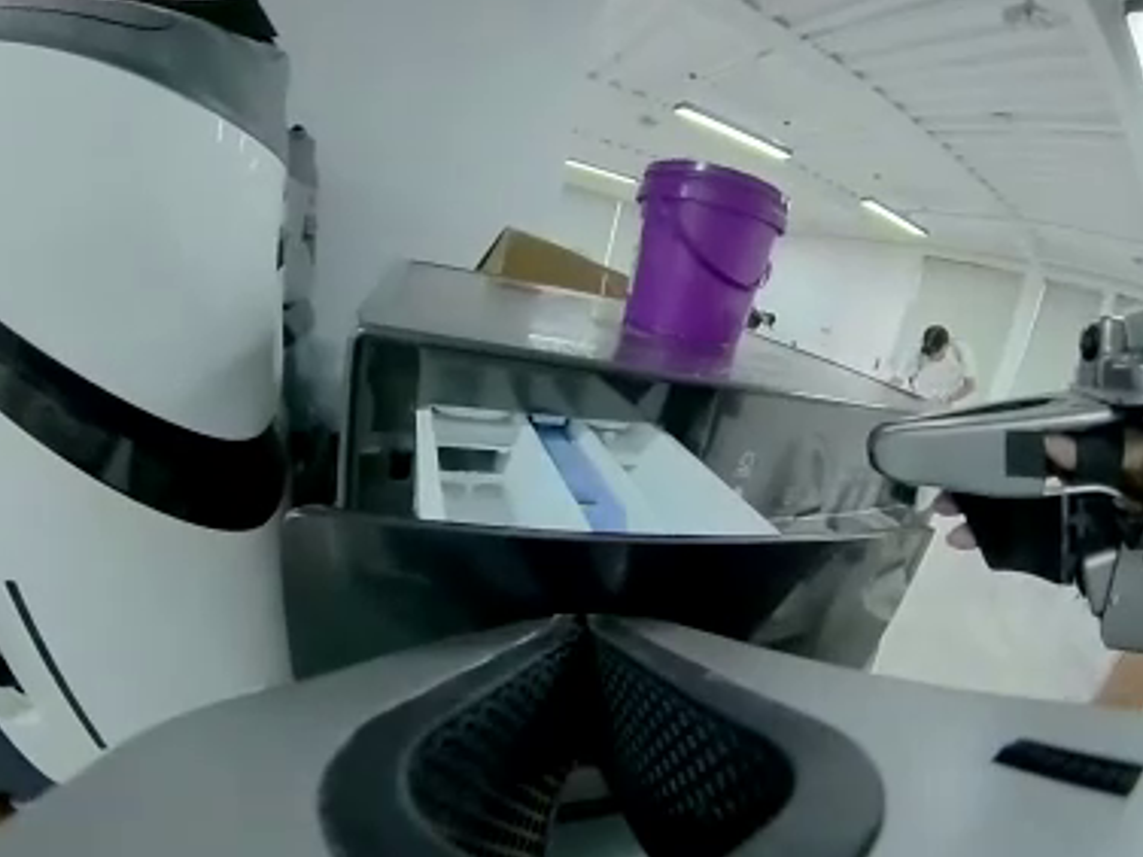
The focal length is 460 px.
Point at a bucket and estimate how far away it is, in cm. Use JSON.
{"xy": [709, 217], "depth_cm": 42.7}
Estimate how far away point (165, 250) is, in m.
0.289
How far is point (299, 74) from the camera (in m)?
1.157
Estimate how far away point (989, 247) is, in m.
4.251
